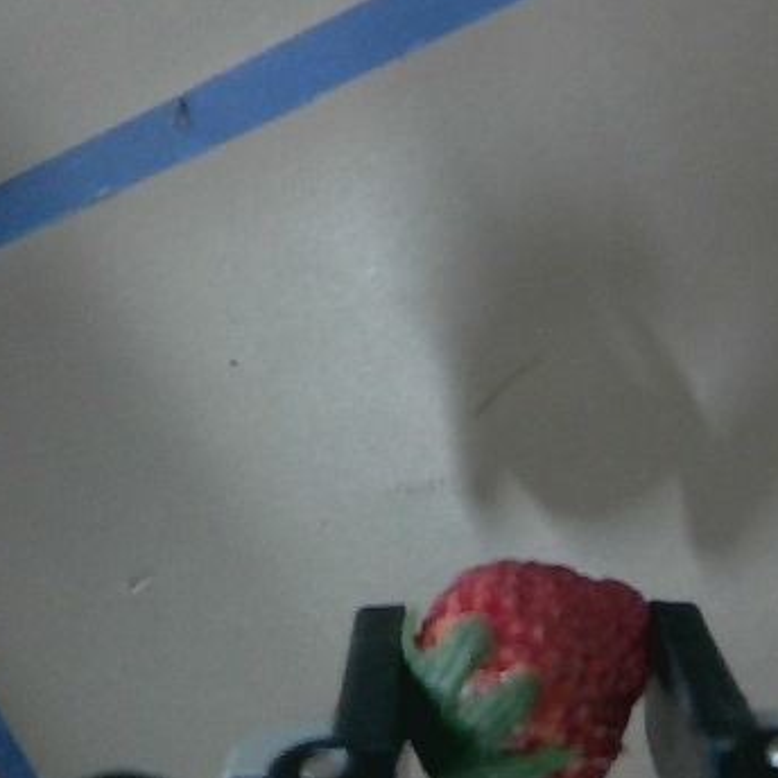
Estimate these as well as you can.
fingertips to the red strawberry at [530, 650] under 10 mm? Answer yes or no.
no
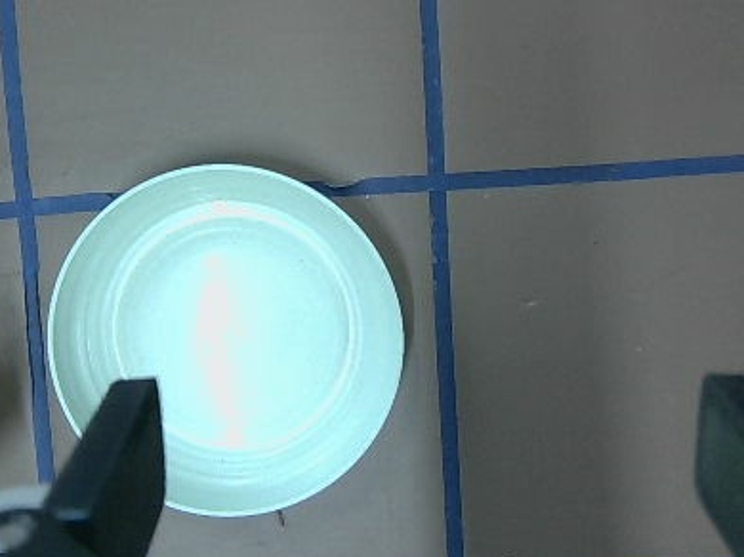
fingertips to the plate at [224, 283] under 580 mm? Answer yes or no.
yes
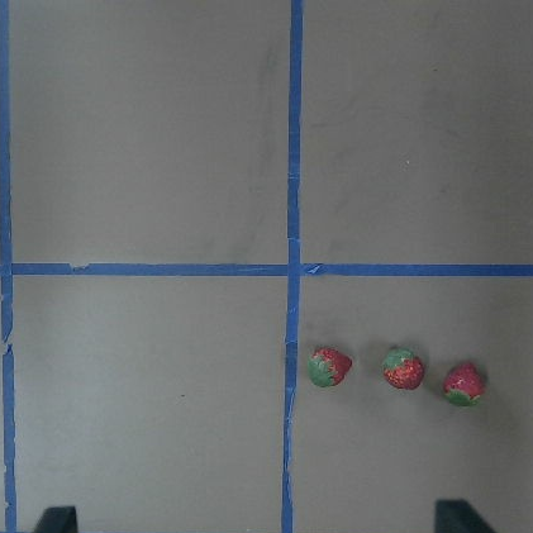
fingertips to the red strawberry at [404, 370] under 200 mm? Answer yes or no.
no
